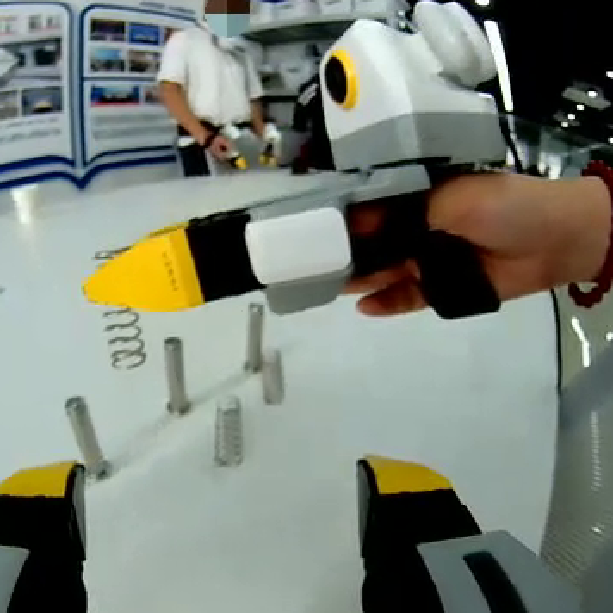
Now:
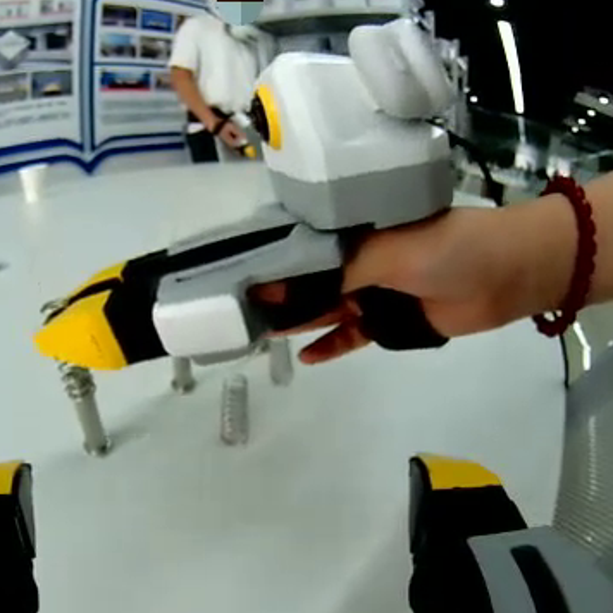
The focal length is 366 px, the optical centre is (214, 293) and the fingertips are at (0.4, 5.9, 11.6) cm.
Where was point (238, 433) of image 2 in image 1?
[232, 454]
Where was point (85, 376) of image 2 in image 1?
[83, 404]
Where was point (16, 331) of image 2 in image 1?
[17, 356]
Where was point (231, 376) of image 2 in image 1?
[225, 398]
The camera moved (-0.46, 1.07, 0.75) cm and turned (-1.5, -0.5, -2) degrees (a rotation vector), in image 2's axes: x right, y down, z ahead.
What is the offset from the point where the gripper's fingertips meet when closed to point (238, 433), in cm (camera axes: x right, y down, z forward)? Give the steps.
In image 1: (232, 454)
Lens distortion: too large to triangulate
Depth: about 20.2 cm
Right of the camera: about 1.4 cm
Down from the camera: about 8.2 cm
Offset = (right, down, depth) - fingertips = (1.4, 8.2, 20.2) - (0.4, 5.9, 11.6) = (1.0, 2.3, 8.6) cm
Between the fingers? no
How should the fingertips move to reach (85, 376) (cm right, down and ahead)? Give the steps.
In image 1: (83, 404)
Lens distortion: too large to triangulate
Depth: about 16.9 cm
Right of the camera: about -6.4 cm
Down from the camera: about 4.1 cm
Offset = (right, down, depth) - fingertips = (-6.4, 4.1, 16.9) - (0.4, 5.9, 11.6) = (-6.8, -1.8, 5.3) cm
Between the fingers? no
